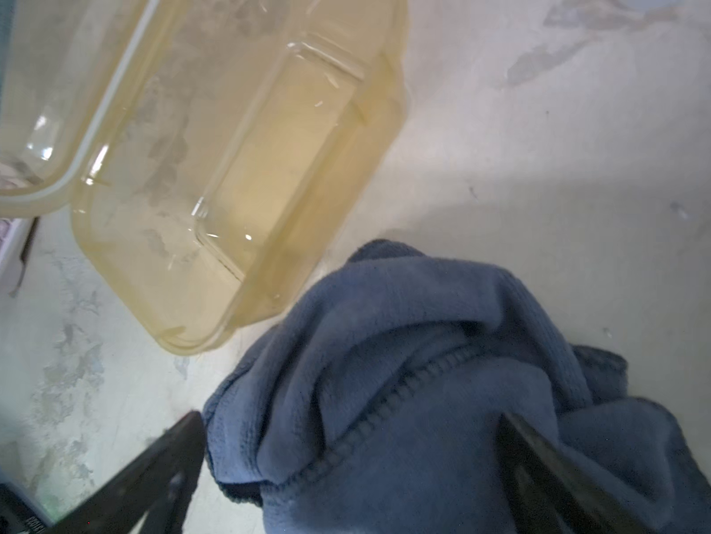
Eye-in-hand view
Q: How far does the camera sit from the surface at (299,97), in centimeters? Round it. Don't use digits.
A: Twenty centimetres.
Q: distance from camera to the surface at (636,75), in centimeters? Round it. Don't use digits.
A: Thirteen centimetres.
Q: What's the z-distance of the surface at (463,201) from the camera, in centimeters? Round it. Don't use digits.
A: Sixteen centimetres.
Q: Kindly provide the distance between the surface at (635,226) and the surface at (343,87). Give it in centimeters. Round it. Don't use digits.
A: Seventeen centimetres.
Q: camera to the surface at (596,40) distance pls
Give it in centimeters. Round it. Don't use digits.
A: Fourteen centimetres.
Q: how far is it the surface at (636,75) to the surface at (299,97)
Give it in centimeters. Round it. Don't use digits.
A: Eighteen centimetres.
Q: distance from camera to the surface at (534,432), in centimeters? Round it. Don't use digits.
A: Nine centimetres.
